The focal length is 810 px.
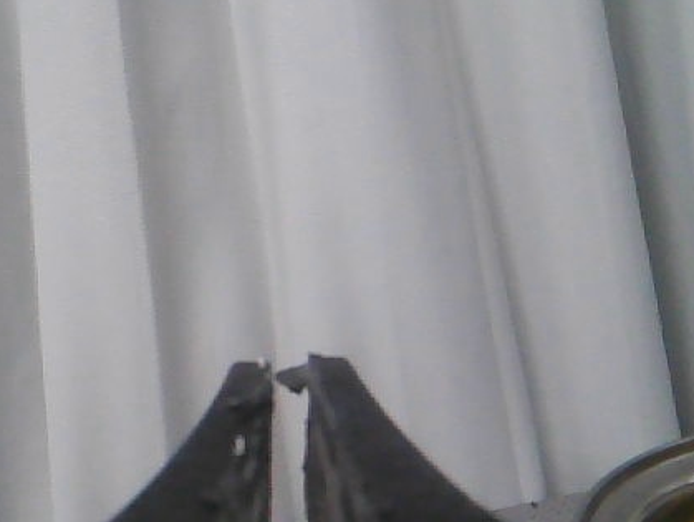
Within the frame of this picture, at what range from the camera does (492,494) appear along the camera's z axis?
669 millimetres

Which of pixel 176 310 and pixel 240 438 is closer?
pixel 240 438

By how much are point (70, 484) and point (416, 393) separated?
0.274 m

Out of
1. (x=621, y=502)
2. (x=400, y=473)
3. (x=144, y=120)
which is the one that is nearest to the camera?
(x=400, y=473)

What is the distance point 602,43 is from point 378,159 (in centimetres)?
19.1

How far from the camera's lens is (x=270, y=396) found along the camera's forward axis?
10.3 cm

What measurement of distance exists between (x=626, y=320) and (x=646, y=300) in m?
0.022

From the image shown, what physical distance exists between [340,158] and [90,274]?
0.208 m

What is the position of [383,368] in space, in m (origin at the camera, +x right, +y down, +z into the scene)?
(0.028, 0.083, 0.644)

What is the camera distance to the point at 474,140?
651 mm

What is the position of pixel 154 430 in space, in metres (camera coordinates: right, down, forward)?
(-0.147, 0.130, 0.624)

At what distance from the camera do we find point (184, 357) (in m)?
0.634

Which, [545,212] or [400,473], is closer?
[400,473]

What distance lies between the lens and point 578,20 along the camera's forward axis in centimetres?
62.8

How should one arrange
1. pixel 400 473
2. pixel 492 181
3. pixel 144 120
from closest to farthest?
pixel 400 473 → pixel 144 120 → pixel 492 181

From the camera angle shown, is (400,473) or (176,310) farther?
(176,310)

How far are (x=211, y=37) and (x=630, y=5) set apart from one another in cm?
33.5

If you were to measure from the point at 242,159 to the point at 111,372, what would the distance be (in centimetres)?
19.1

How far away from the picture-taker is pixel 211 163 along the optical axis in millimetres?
630

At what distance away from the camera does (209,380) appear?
0.643m

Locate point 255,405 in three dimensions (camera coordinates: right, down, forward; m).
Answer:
(-0.011, 0.017, 0.096)

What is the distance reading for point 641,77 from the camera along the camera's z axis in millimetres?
673

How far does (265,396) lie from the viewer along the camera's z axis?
0.102 m
